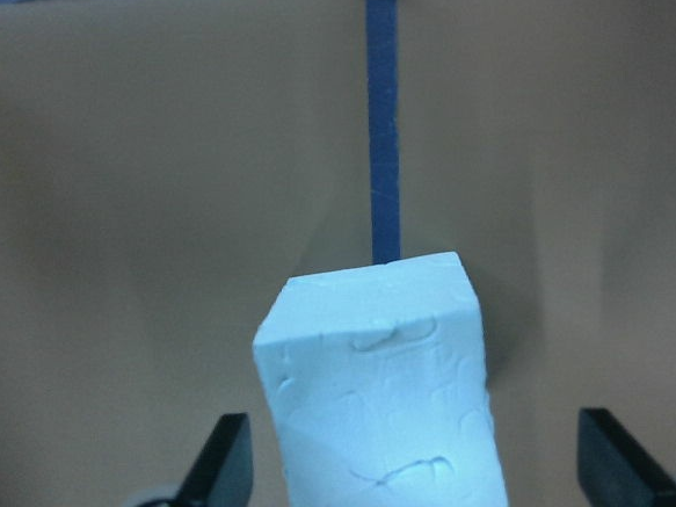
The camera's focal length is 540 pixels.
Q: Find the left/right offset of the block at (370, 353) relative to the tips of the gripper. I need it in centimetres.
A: 1.2 cm to the left
